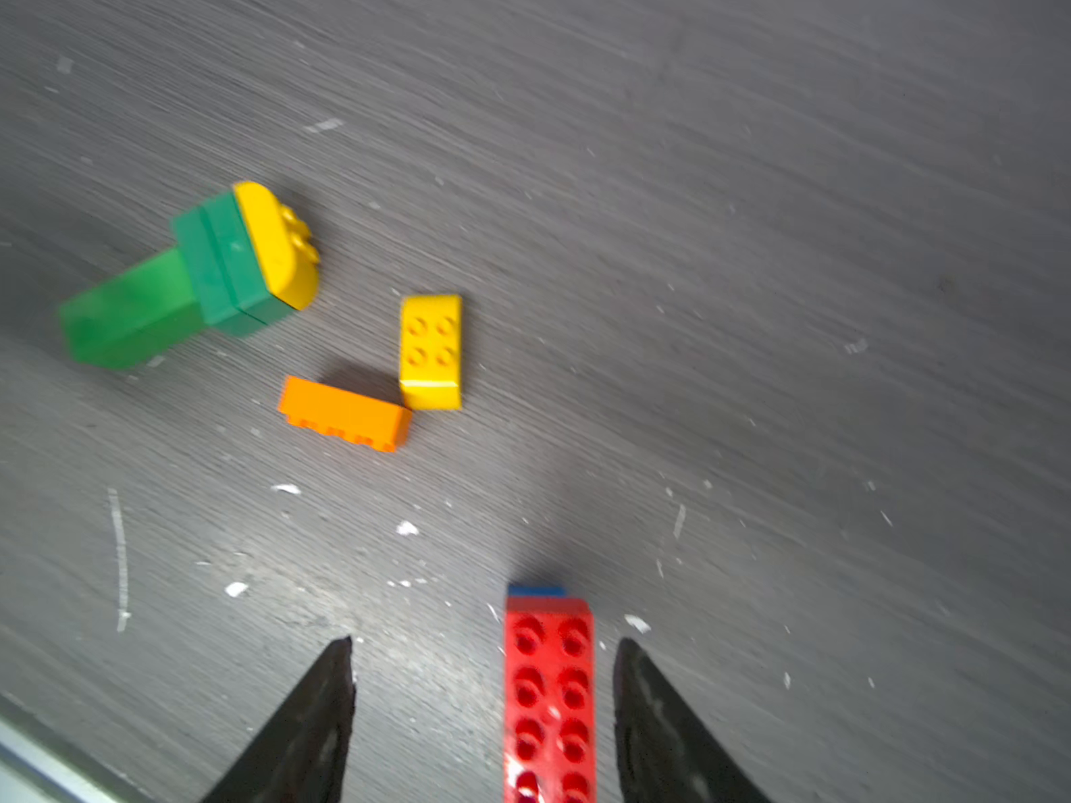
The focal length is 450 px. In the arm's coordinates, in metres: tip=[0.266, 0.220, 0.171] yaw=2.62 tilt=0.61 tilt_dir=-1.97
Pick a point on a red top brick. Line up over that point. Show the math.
Red top brick: pixel (548, 693)
Spot straight below the gripper: (517, 542)
Gap right in the image ≈ 0.014 m
Gap up in the image ≈ -0.037 m
Image right, in the arm's axes = (cos(yaw), sin(yaw)) = (cos(2.62), sin(2.62)) = (-0.867, 0.498)
Image up, in the arm's axes = (-sin(yaw), cos(yaw)) = (-0.498, -0.867)
Move = gap right × image right + gap up × image up = 0.014 × (-0.867, 0.498) + (-0.037) × (-0.498, -0.867) = (0.006, 0.039) m
New position = tip + move = (0.266, 0.220) + (0.006, 0.039) = (0.272, 0.259) m
Length of the move = √(0.006² + 0.039²) = 0.039 m
Already lined up (within 0.02 m)? 0.039 ≥ 0.02, so no
